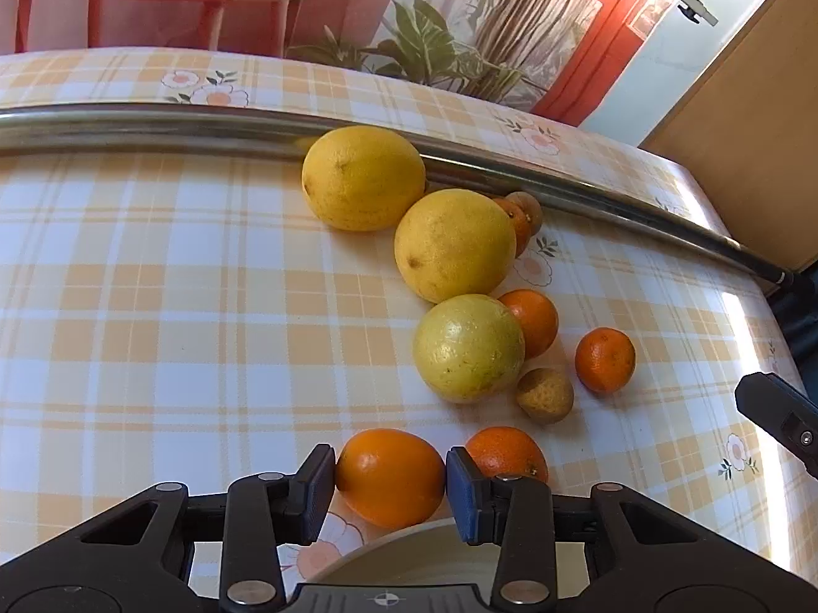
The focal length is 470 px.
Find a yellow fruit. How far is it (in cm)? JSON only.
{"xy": [363, 174], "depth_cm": 20.1}
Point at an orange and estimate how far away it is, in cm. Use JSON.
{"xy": [387, 473], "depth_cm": 14.1}
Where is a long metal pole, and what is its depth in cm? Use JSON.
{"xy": [74, 126], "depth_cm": 18.8}
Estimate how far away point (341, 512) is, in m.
0.171
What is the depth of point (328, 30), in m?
0.543
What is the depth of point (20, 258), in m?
0.166
